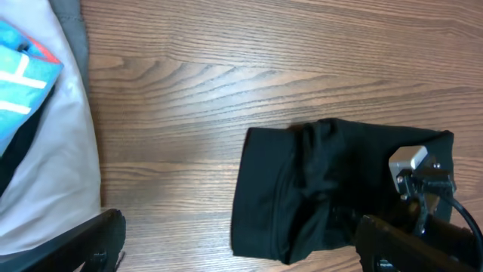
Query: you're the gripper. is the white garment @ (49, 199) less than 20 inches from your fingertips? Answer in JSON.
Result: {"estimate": true}
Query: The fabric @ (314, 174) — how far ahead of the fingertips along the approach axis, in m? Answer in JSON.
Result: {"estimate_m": 0.208}
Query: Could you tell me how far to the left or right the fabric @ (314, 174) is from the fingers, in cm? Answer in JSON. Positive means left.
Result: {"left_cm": -9.9}
